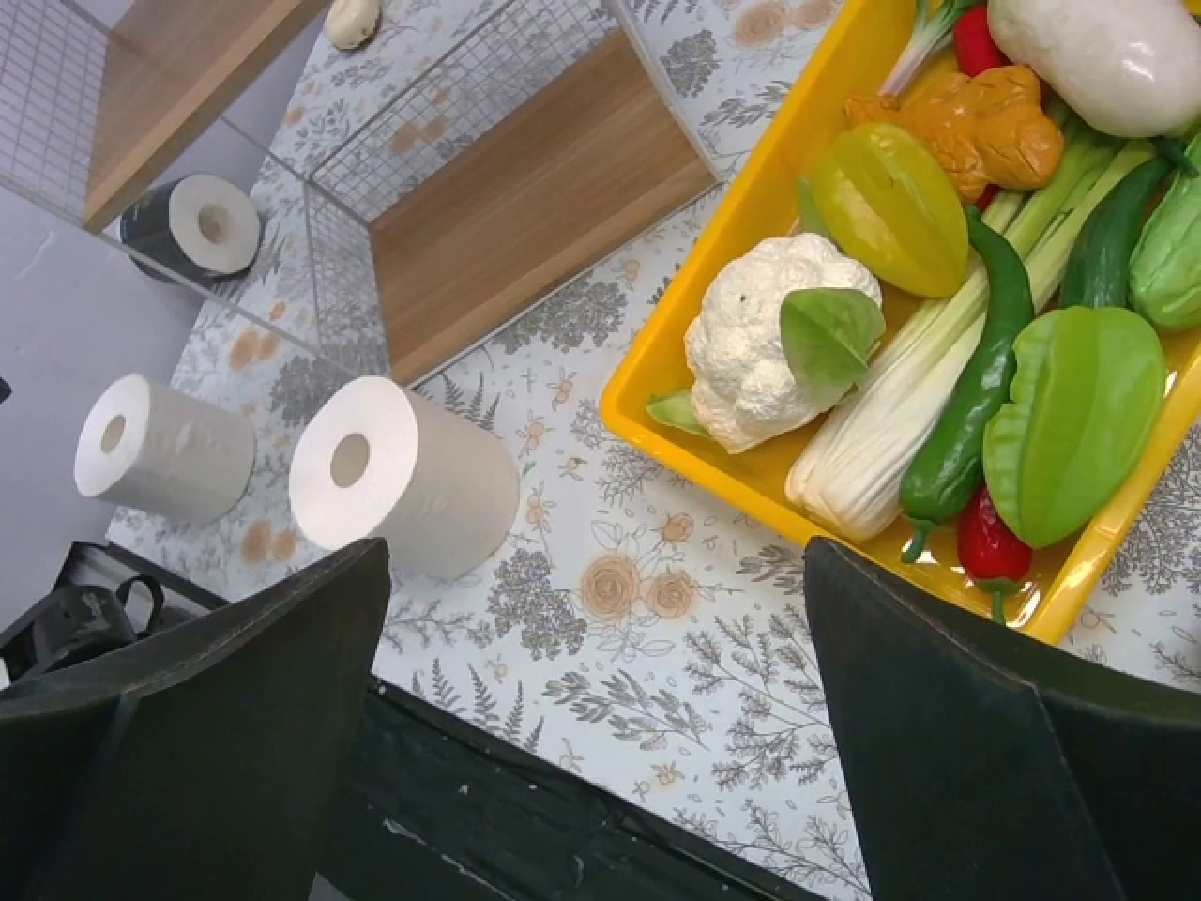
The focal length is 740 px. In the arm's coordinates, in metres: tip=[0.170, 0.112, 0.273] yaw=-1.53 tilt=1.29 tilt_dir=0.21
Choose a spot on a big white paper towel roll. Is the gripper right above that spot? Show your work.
Big white paper towel roll: pixel (389, 468)
Where the gripper would land: (870, 664)
Offset right in the picture ≈ -0.236 m
Offset up in the picture ≈ 0.114 m
Picture right, in the arm's axes = (cos(yaw), sin(yaw)) = (cos(-1.53), sin(-1.53)) = (0.041, -0.999)
Picture up, in the arm's axes = (-sin(yaw), cos(yaw)) = (0.999, 0.041)
Move = offset right × picture right + offset up × picture up = -0.236 × (0.041, -0.999) + 0.114 × (0.999, 0.041) = (0.104, 0.240) m
Goal = tip + move = (0.170, 0.112) + (0.104, 0.240) = (0.274, 0.352) m
Length of the move = √(0.104² + 0.240²) = 0.262 m
Lined up (within 0.02 m)? 0.262 ≥ 0.02, so no
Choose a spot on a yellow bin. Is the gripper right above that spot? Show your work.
Yellow bin: pixel (860, 47)
Where the gripper would land: (870, 664)
Offset right in the picture ≈ 0.049 m
Offset up in the picture ≈ 0.333 m
Picture right, in the arm's axes = (cos(yaw), sin(yaw)) = (cos(-1.53), sin(-1.53)) = (0.041, -0.999)
Picture up, in the arm's axes = (-sin(yaw), cos(yaw)) = (0.999, 0.041)
Move = offset right × picture right + offset up × picture up = 0.049 × (0.041, -0.999) + 0.333 × (0.999, 0.041) = (0.335, -0.035) m
Goal = tip + move = (0.170, 0.112) + (0.335, -0.035) = (0.505, 0.077) m
Length of the move = √(0.335² + (-0.035)²) = 0.337 m
Lined up (within 0.02 m)? 0.337 ≥ 0.02, so no
